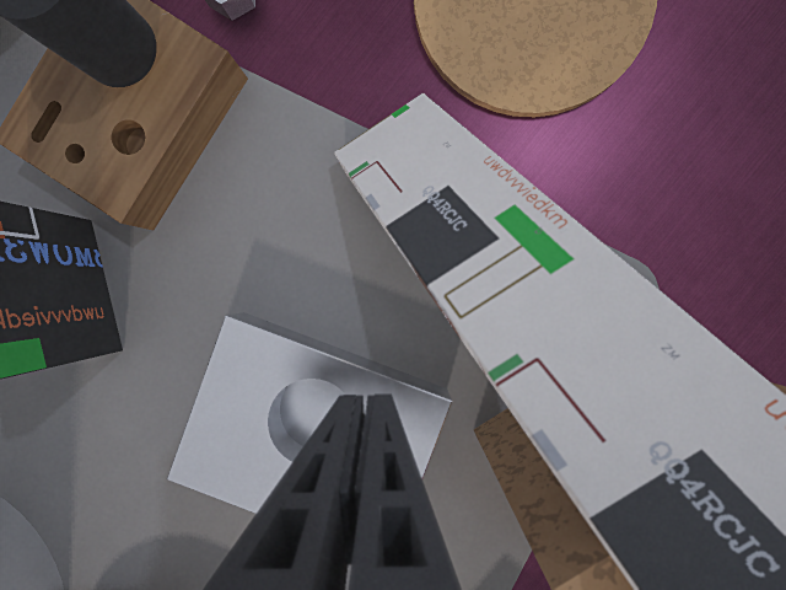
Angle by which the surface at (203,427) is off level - 0 degrees
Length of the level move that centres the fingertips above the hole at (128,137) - 13 centimeters
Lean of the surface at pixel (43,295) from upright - 0 degrees
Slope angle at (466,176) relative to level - 37 degrees
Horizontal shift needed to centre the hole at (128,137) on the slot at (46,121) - 3 centimeters
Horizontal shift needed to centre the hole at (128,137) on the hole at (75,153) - 2 centimeters
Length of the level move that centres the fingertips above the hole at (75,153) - 14 centimeters
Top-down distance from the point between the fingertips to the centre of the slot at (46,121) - 16 centimeters
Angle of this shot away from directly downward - 2 degrees
